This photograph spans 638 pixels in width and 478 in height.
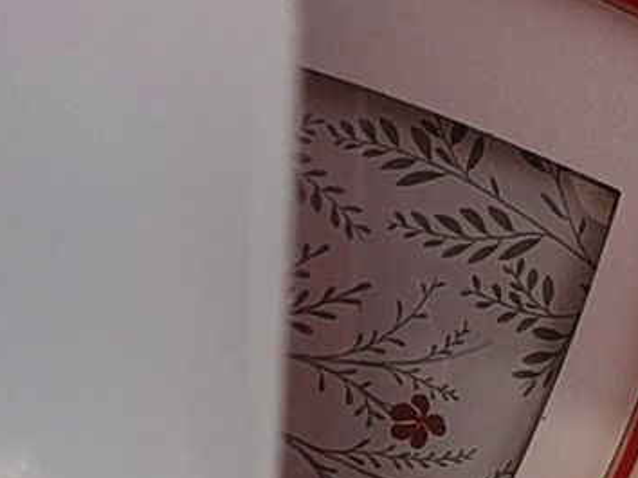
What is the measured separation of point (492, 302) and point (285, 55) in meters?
0.085

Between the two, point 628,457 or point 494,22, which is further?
point 494,22

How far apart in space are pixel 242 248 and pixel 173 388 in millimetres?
42

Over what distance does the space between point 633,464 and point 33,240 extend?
0.568 ft

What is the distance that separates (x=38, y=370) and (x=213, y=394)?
5.2 cm

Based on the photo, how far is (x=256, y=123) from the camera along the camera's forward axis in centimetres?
16.0

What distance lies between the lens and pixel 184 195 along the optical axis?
0.159 meters

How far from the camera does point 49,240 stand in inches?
6.31

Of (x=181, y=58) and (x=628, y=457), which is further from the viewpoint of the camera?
(x=181, y=58)

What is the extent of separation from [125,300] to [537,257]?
111 millimetres

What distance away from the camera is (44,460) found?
15.7 centimetres

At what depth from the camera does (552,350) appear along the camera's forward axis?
157 mm

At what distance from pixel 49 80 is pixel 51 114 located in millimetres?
11

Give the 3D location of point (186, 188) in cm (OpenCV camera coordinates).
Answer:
(-3.5, -1.4, 15.9)

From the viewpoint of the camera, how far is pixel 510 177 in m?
0.159

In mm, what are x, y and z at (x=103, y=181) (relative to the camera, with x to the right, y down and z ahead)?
(-58, -17, 160)

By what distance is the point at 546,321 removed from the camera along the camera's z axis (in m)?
0.157

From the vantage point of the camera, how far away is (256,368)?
0.512 feet

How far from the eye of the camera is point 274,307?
6.27 inches

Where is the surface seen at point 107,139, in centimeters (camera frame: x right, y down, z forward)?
(-5.7, -2.8, 16.1)
